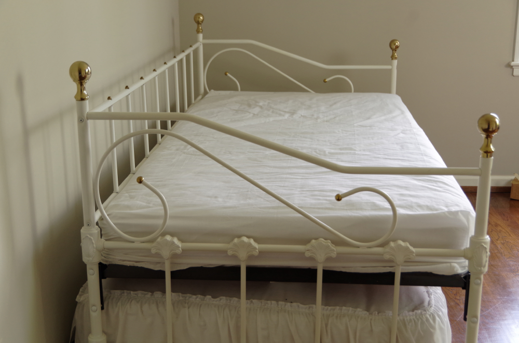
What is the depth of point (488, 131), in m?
1.66
